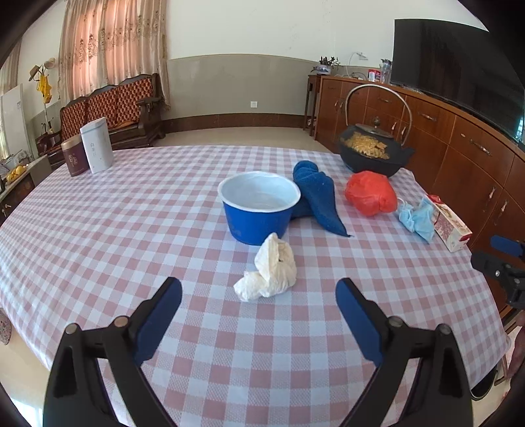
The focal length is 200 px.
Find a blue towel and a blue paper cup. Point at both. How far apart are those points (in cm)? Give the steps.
Blue towel: at (318, 190), depth ~ 23.5 cm
Blue paper cup: at (259, 202), depth ~ 24.4 cm
Gap across the image ~ 7.3 cm
Depth gap = 24.4 - 23.5 = 0.9 cm
Distance = sqrt(gap across the image**2 + depth gap**2) = sqrt(7.3**2 + 0.9**2) = 7.4 cm
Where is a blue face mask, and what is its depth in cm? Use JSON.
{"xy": [416, 220], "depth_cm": 21.6}
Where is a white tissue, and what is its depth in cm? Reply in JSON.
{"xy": [276, 275], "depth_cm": 14.9}
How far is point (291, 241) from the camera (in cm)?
22.0
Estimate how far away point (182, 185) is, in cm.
31.1
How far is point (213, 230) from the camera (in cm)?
23.1
